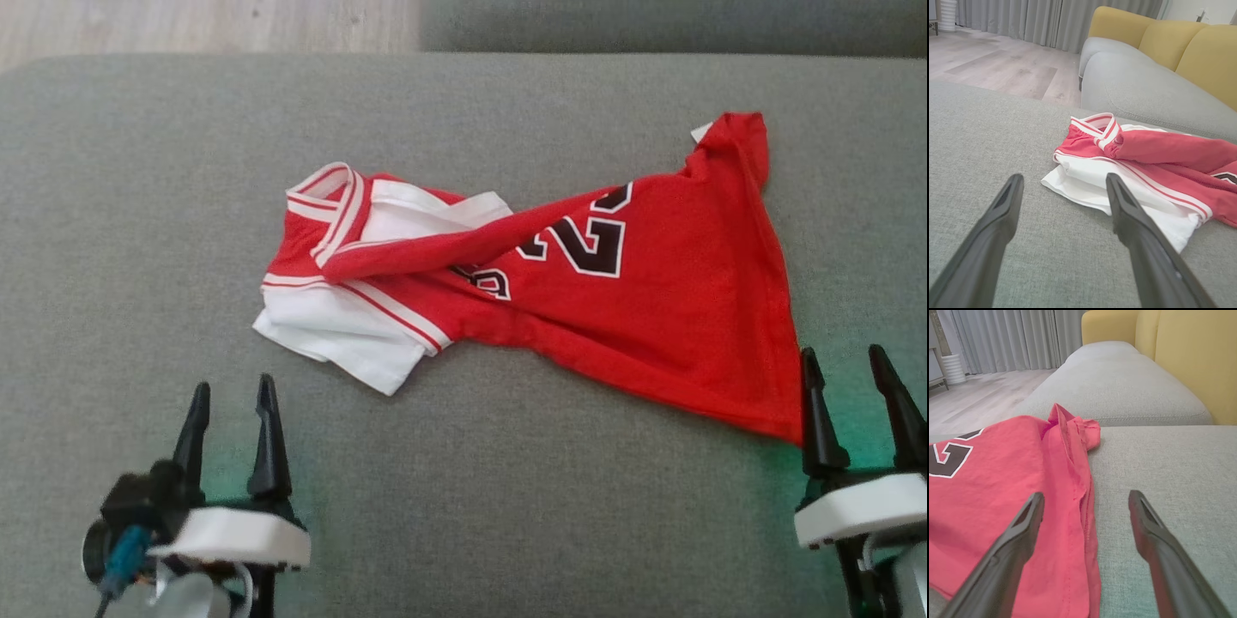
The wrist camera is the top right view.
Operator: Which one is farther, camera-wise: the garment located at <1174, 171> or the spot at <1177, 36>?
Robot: the spot at <1177, 36>
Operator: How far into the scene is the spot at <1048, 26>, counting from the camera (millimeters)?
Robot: 3171 millimeters
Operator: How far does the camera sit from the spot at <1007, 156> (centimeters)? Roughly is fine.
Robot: 21 centimeters
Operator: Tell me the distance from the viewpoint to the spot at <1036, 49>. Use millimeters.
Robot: 2806 millimeters
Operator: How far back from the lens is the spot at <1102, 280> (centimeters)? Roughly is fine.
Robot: 14 centimeters
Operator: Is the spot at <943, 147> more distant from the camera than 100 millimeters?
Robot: yes
